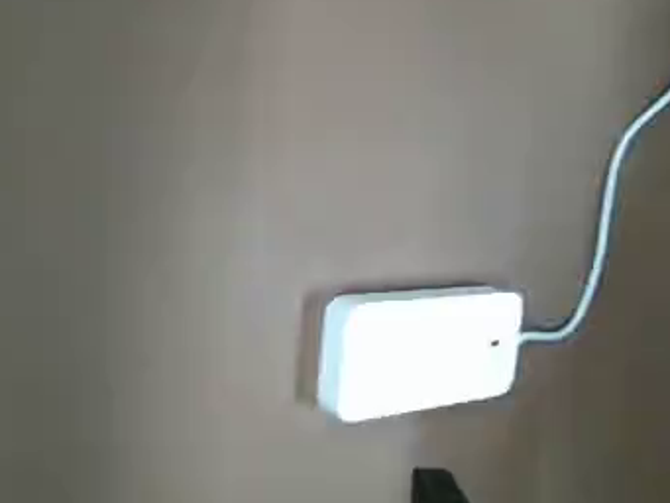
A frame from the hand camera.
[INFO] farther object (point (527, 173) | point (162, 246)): point (527, 173)
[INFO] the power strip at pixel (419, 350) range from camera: 58 cm
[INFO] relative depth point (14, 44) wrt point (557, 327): -35 cm
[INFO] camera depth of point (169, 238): 46 cm
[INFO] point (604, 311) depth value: 77 cm
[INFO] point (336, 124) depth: 53 cm
